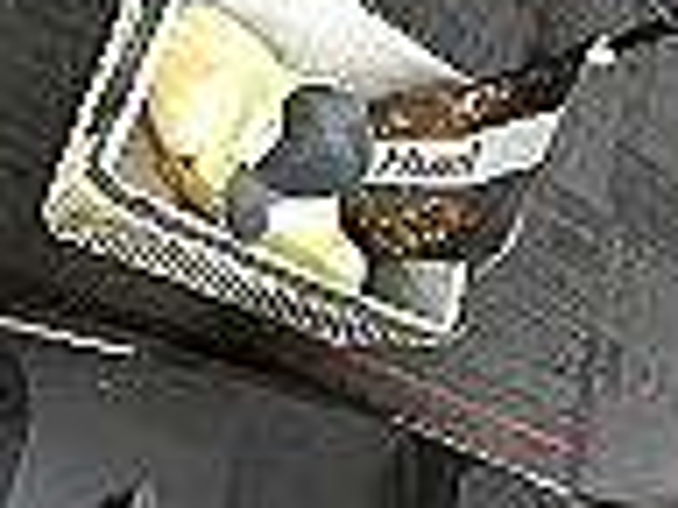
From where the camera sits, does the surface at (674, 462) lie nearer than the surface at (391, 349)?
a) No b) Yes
a
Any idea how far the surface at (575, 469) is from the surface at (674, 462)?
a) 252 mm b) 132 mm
a
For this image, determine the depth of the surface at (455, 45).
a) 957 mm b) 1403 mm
a
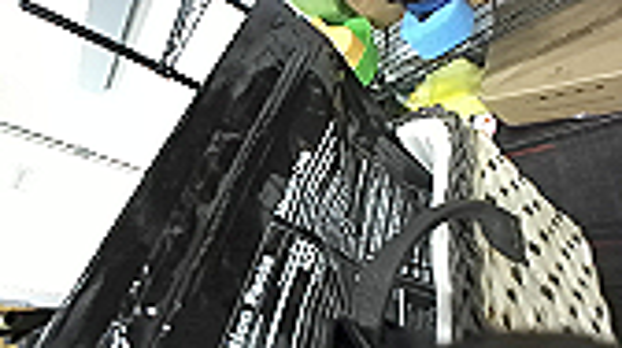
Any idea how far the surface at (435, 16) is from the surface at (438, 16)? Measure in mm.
6 mm
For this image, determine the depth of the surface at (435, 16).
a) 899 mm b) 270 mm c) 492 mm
c
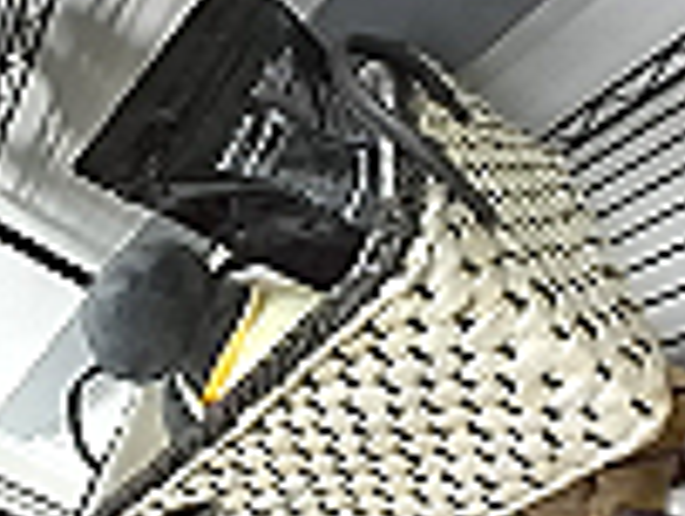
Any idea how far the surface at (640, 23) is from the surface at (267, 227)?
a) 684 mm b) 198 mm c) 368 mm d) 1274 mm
c
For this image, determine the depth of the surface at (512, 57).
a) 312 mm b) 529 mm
b
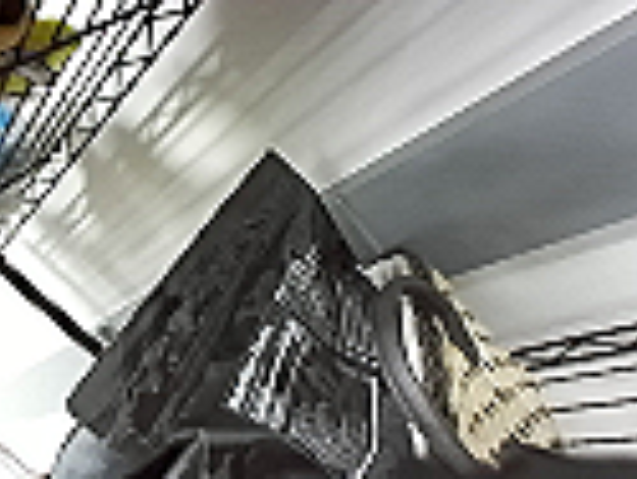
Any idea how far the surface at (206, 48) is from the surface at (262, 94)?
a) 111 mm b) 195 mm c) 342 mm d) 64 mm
d
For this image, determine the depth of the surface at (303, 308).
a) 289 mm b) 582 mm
a
